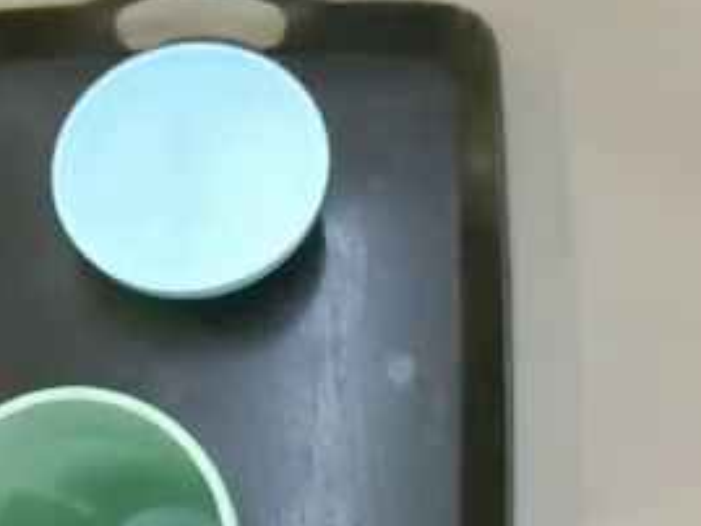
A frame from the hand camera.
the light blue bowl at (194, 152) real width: 0.113 m.
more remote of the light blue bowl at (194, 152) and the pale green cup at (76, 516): The light blue bowl.
